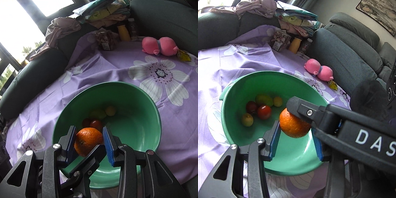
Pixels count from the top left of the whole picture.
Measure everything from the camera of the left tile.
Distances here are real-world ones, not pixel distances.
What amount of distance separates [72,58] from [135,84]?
0.42m

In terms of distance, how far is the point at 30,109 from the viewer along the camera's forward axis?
45.6 cm

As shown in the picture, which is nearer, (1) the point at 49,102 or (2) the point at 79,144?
(2) the point at 79,144

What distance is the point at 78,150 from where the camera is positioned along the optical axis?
106 millimetres

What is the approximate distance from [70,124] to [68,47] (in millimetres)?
496

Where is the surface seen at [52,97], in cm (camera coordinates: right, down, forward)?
(-22.0, -0.8, 40.9)

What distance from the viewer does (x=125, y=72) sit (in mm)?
295

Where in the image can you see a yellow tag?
(184, 56)

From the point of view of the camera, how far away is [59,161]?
5.9 cm

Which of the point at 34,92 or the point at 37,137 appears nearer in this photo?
the point at 37,137

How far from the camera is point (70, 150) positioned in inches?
3.01

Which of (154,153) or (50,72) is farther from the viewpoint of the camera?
(50,72)

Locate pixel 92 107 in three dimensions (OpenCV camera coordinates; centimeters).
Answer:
(-1.7, 2.1, 23.8)

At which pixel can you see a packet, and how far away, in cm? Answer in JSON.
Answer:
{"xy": [106, 39], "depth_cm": 43.2}

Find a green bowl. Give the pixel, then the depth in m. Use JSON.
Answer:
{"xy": [148, 109], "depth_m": 0.145}

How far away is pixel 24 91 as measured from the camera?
49.8 cm

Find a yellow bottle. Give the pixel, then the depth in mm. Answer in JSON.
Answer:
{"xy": [123, 33], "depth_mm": 481}

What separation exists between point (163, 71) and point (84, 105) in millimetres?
298

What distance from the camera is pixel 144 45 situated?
13.32 inches

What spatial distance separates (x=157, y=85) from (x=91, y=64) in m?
0.29

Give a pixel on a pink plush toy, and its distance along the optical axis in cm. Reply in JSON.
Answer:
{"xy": [160, 45], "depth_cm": 29.1}

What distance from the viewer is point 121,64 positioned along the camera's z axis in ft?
1.19
